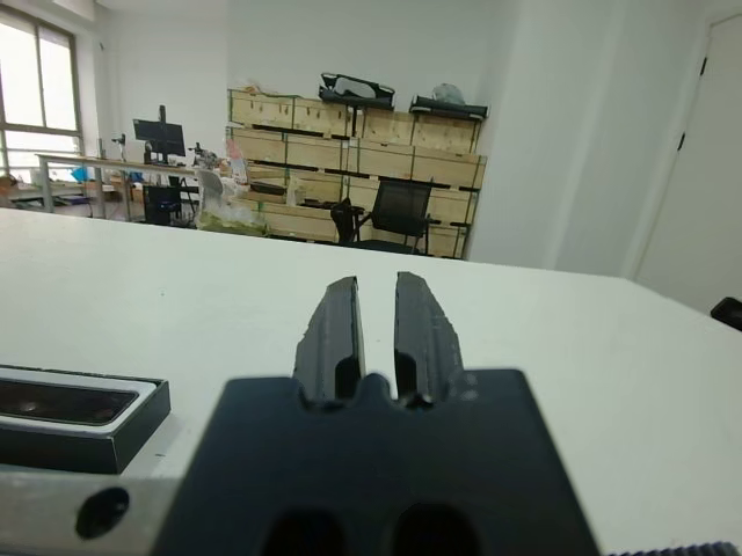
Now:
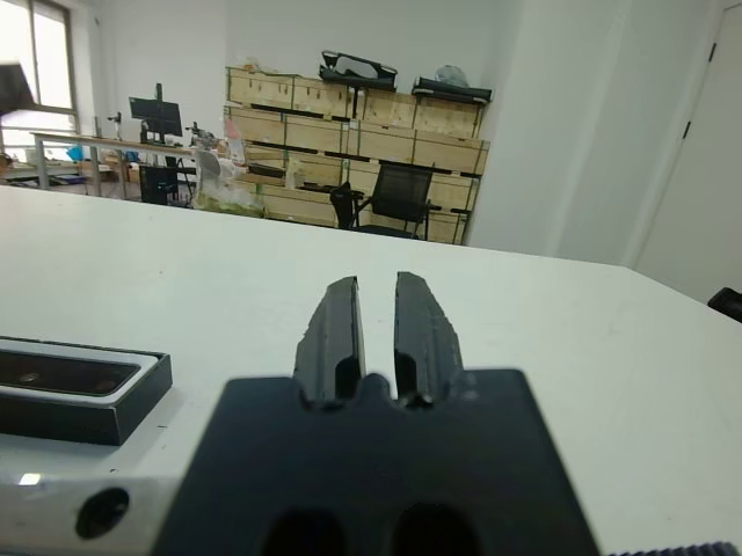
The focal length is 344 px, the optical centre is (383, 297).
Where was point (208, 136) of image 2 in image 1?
[210, 155]
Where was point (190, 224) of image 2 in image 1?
[192, 243]
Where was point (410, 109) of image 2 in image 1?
[408, 126]
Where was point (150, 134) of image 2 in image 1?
[153, 155]
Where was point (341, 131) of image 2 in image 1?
[341, 149]
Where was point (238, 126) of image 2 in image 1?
[240, 146]
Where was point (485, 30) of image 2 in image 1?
[479, 49]
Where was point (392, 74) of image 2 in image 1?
[390, 94]
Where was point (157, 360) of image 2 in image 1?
[155, 387]
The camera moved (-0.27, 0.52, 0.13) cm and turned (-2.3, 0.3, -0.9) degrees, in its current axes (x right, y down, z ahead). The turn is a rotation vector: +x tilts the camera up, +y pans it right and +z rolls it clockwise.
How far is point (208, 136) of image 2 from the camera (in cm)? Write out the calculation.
Match in image 1: (210, 155)
Lens distortion: small
Corrected for the turn = (210, 155) rotated by (2.3, -0.3, 0.9) degrees = (207, 135)
Disparity in x = 207 - 208 = -1 px, too small to triangulate
Depth ≈ 309.2 cm
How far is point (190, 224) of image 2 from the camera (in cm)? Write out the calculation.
Match in image 1: (192, 243)
Lens distortion: small
Corrected for the turn = (192, 243) rotated by (2.3, -0.3, 0.9) degrees = (189, 226)
Disparity in y = 226 - 224 = 2 px, too small to triangulate
Depth ≈ 56.3 cm
